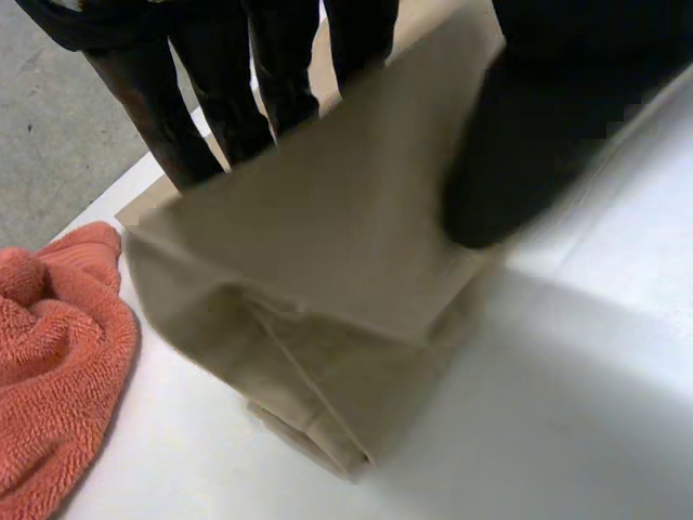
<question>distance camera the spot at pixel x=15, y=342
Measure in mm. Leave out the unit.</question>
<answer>204</answer>
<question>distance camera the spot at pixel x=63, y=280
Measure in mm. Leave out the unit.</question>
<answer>259</answer>
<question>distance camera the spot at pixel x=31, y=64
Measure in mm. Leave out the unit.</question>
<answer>454</answer>
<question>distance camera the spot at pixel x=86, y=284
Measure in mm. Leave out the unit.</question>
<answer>260</answer>
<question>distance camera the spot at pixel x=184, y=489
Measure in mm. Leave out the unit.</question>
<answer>156</answer>
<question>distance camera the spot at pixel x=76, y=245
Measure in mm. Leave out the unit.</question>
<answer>313</answer>
